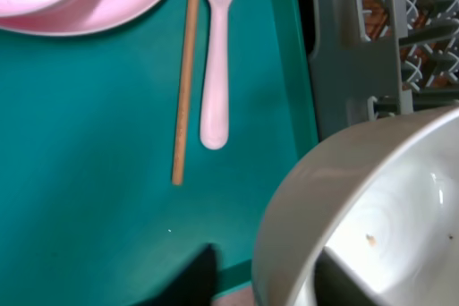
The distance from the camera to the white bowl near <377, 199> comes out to 11.7 cm.
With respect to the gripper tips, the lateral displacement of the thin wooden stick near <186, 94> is 5.7 cm to the left.
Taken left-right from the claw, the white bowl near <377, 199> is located 4.6 cm to the right.
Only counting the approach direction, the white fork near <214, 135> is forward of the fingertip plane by 13.6 cm.
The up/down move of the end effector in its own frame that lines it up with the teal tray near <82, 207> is 5.1 cm down.
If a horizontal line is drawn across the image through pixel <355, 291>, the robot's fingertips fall above it.
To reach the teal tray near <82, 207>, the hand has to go left.
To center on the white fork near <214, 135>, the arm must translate left.
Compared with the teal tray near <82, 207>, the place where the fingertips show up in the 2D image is lower.
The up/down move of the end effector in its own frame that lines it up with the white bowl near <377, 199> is 0.4 cm up.
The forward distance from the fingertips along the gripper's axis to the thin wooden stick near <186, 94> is 13.9 cm.
